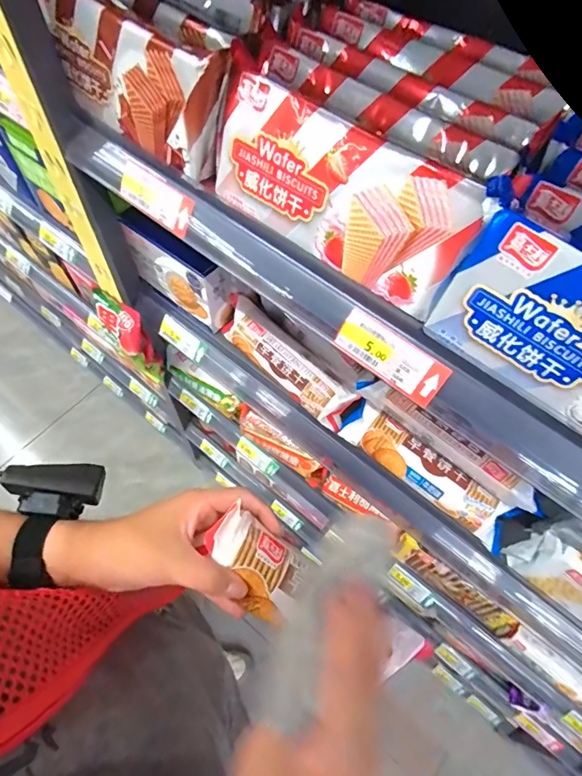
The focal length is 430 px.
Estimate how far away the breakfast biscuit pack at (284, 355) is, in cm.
59.3
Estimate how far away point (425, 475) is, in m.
0.502
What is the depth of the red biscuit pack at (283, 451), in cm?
78.3
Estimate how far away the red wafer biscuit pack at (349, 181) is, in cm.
34.4
